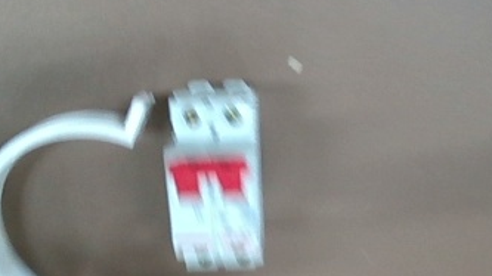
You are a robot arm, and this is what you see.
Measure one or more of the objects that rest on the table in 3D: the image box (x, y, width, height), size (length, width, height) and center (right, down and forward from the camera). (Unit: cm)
white circuit breaker: [164, 80, 99, 192], [8.0, 3.8, 6.7], [-1.1, 1.8, 26.9] cm

